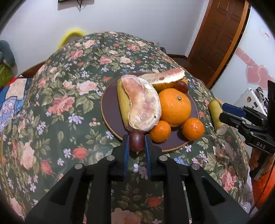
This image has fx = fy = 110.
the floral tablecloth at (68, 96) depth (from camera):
0.194 m
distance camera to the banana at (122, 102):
0.171 m
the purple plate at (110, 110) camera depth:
0.174 m
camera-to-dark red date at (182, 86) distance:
0.167 m
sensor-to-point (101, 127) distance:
0.162 m
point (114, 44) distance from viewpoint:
0.388 m
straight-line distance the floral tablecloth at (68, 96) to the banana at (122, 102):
0.129 m
